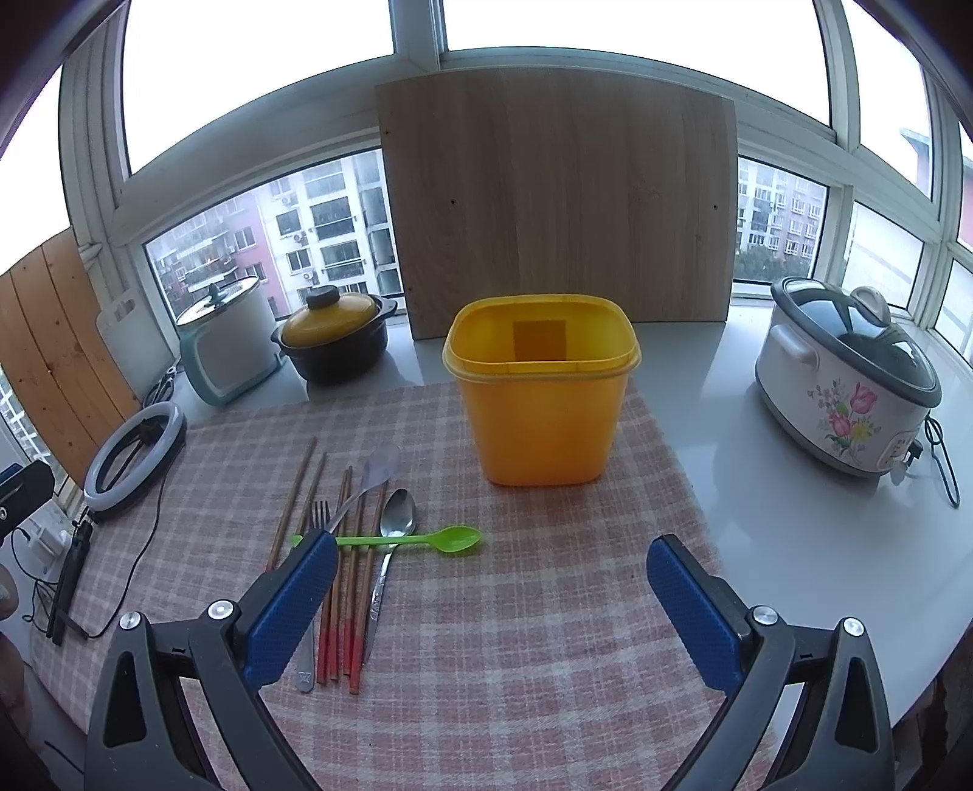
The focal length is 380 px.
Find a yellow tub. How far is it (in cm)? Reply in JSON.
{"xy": [542, 366], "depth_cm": 24.1}
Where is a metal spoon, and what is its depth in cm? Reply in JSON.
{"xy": [400, 509], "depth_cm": 32.6}
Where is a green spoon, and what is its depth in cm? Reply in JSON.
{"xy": [457, 536], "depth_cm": 30.6}
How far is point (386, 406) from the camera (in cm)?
45.3
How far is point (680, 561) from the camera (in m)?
0.085
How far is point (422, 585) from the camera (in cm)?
27.9
